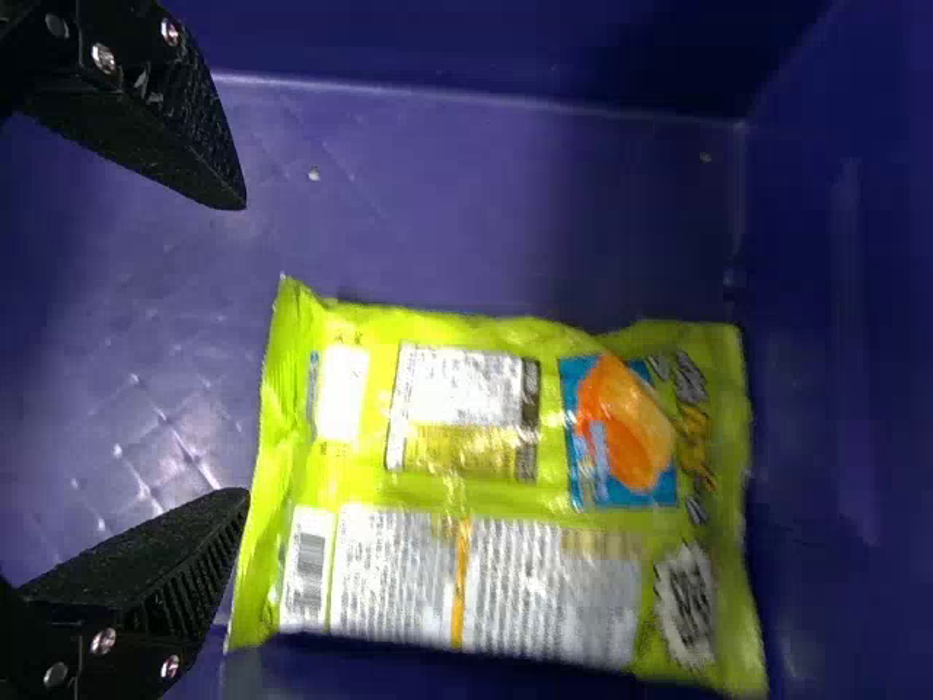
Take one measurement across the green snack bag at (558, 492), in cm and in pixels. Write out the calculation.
Physical span ≈ 23.2 cm
Edge pixels: (256, 463), (744, 511)
Span in pixels = sqrt((744 - 256)^2 + (511 - 463)^2) = 490 px
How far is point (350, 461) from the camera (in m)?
0.25
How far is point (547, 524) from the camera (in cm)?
24.6
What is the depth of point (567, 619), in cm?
24.1
